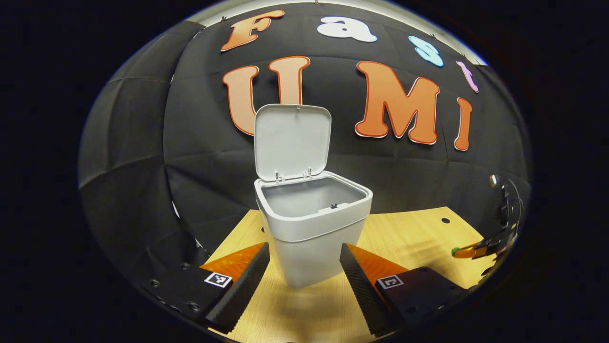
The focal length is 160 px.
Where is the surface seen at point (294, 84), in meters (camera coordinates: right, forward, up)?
(-0.034, 0.395, 0.320)

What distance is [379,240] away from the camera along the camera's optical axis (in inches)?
19.59

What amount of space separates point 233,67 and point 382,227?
3.162 ft

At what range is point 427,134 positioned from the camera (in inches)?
16.86

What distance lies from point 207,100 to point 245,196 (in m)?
0.494

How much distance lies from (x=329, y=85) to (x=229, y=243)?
0.725 meters

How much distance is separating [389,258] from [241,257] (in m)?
0.509

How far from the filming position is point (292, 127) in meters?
0.356

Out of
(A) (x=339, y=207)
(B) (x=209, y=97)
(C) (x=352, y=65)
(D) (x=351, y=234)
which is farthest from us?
(B) (x=209, y=97)

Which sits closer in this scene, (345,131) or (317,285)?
(317,285)

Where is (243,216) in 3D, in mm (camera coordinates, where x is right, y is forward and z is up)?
(-297, 671, -230)

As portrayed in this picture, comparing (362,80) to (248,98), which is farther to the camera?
(248,98)

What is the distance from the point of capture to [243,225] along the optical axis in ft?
1.996

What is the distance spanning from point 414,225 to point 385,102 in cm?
60.6

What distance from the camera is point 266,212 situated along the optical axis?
0.230 metres

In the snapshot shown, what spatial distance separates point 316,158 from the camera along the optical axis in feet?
1.377

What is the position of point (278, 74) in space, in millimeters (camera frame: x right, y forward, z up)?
(-87, 384, 364)

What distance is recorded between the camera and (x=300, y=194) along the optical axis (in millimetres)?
424

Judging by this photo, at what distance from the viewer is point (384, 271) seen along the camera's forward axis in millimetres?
77

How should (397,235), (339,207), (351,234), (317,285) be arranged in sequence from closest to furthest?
(339,207) → (351,234) → (317,285) → (397,235)

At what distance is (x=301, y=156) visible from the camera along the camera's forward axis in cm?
39.8

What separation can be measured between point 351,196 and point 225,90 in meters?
0.593
